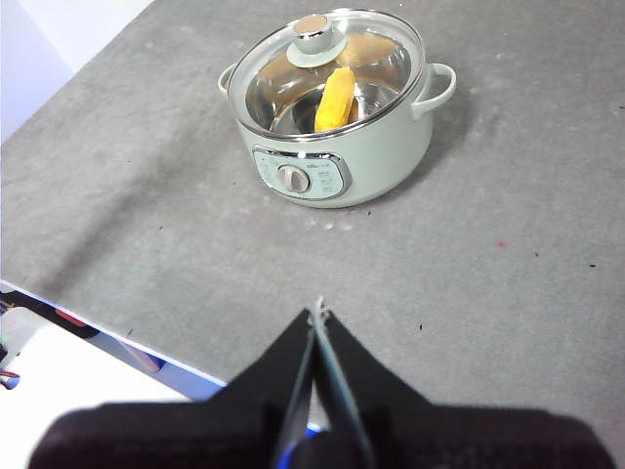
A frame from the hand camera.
[request] From the corn at pixel (337, 98), how far is the lid at pixel (337, 73), in centimetres?
[reply] ~3.6 cm
[request] Find the real distance, not the image one, between point (452, 119) and the pot at pixel (337, 161). [centimetres]
[reply] ~22.8 cm
[request] If I'm looking through this camera, how far away is the pot at pixel (337, 161), in centimetres?
[reply] ~48.0 cm
[request] Please report the distance between the lens and point (452, 119). [centimetres]
[reply] ~61.5 cm
[request] What is the distance between the camera and the lid at pixel (337, 73), in centimetres?
[reply] ~52.7 cm
[request] From the camera, how far is the corn at pixel (337, 98), in centimetres?
[reply] ~51.4 cm
[request] Point (555, 241) is how far from the camera, in centimetres?
[reply] ~47.5 cm
